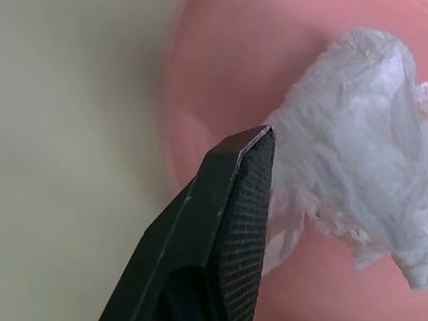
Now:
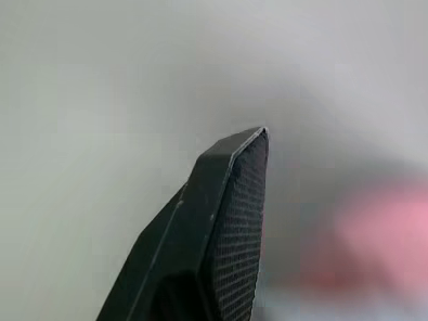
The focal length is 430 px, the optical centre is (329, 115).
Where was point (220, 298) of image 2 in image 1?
on the gripper
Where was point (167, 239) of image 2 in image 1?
on the gripper
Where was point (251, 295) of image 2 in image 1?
on the gripper
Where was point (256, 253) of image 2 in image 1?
on the gripper
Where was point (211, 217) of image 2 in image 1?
on the gripper
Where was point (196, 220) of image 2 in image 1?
on the gripper
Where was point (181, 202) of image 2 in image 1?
on the gripper
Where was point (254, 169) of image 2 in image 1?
on the gripper
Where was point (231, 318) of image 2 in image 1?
on the gripper
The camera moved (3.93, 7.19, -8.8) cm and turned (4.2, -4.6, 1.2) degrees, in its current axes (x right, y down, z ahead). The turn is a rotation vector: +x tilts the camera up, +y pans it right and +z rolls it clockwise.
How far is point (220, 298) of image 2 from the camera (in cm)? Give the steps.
Same point in image 1: it moves with the camera, so can't triangulate
Depth by eye ≈ 6.4 cm
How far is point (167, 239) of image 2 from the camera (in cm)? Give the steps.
Same point in image 1: it moves with the camera, so can't triangulate
Depth by eye ≈ 6.3 cm
